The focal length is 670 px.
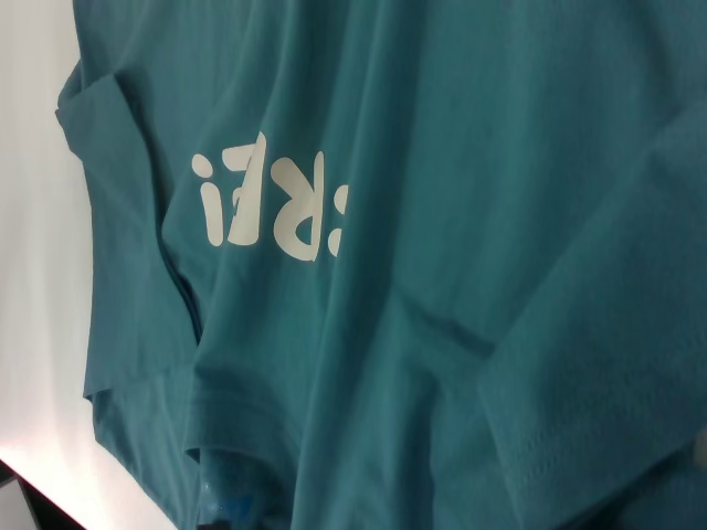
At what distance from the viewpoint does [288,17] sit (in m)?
0.28

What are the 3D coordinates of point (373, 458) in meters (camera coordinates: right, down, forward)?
(0.006, 0.075, 0.265)

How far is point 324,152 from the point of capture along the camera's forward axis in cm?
29.2

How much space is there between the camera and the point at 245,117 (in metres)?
0.32

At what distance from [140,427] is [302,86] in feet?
0.92

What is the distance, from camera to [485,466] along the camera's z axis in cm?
23.2

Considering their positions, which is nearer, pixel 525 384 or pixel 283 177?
pixel 525 384

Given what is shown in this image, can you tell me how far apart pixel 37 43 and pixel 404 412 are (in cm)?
51.4

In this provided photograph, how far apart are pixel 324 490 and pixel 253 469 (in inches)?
2.33

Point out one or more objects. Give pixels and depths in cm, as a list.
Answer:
- stitched hem [574, 465]: 20.2 cm
- lettering [251, 210]: 31.4 cm

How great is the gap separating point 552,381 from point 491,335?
0.03 metres

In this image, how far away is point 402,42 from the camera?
0.801 feet

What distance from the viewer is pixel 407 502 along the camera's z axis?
0.846ft

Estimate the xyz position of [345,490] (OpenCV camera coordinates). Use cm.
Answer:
(-0.6, 9.3, 28.2)

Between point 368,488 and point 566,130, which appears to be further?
point 368,488

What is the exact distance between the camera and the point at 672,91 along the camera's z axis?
7.18 inches

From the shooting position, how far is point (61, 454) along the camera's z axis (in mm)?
627

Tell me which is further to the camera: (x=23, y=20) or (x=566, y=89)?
(x=23, y=20)
